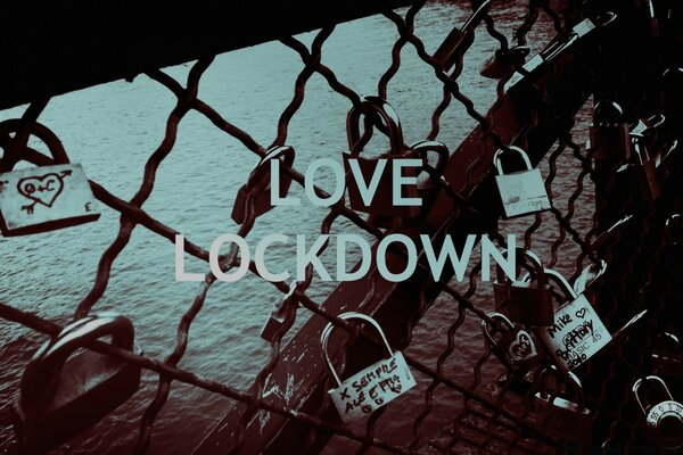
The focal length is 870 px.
1. How far does the padlock shackle at 64,349 sit from the padlock at 74,382, in inches? No need to be exact. Say it as you would aloud.
one inch
2. How far does the padlock shackle at 64,349 lie from the point of view of this shot, in inches? No need to be exact. Say it as you would aloud.
fifteen inches
3. Identify the one closer to the camera: the rusty padlock at 371,164 or the padlock at 74,382.
the padlock
4. How much distance separates the camera from the spot at 23,196, in inches? No need to be exact. Say it as you would aloud.
fifteen inches
5. Depth difference? the silver padlock at 367,379 vs. the spot at 178,34. Report lengths in inches. No need to be exact. Say it as you would aloud.
five inches
6. Distance between the rusty padlock at 371,164 and the spot at 42,1 please
Report lengths in inches. No need to be exact. Say it as you would aloud.
eight inches
7. depth of the spot at 529,356
Report lengths in inches. No need to be exact. Say it as you would aloud.
twenty-eight inches
